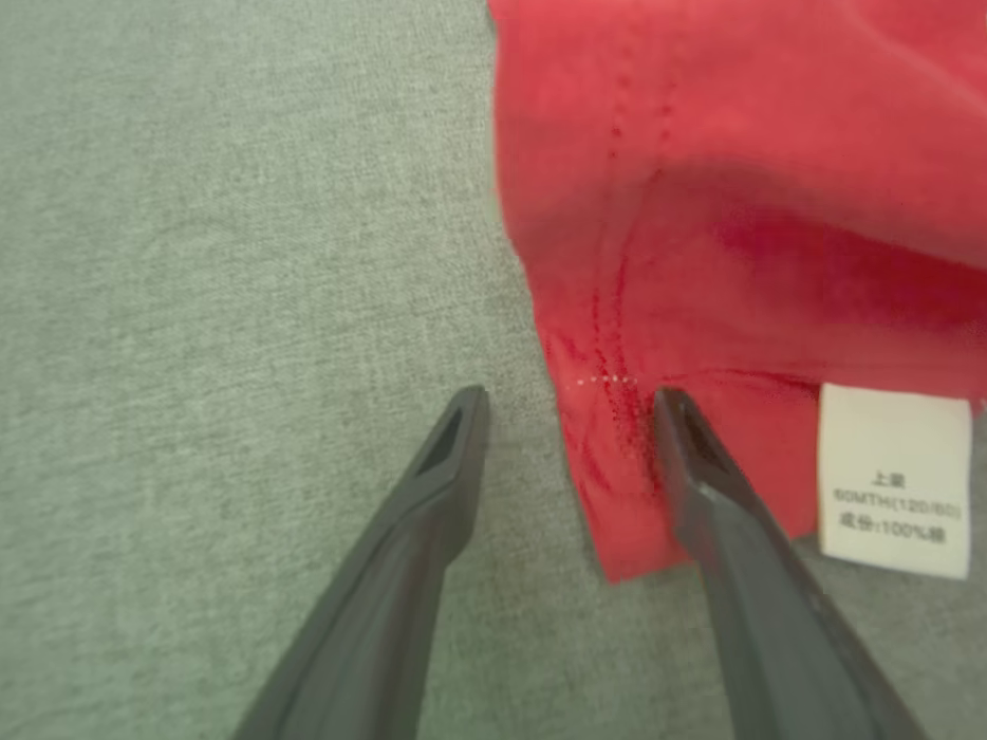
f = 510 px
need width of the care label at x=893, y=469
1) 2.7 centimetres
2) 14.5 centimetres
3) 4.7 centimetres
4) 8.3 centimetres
1)
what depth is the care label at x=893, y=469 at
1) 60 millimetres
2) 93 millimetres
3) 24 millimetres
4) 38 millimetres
2)
